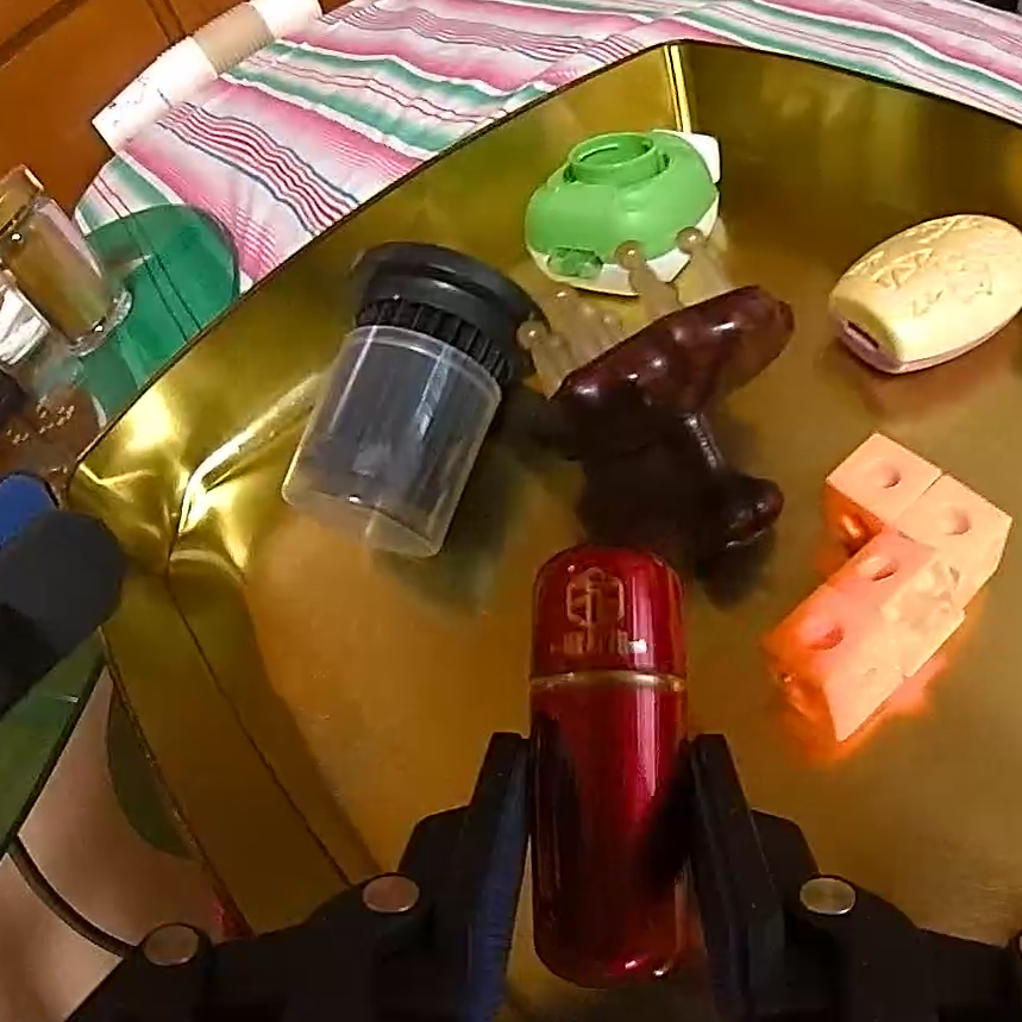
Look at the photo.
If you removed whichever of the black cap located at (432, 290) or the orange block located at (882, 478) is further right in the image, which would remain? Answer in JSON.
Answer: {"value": "the black cap"}
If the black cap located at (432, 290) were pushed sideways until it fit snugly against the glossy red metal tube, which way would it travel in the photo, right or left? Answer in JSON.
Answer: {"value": "right"}
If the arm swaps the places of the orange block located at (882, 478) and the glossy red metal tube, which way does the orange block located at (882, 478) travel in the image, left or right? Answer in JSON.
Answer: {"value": "left"}
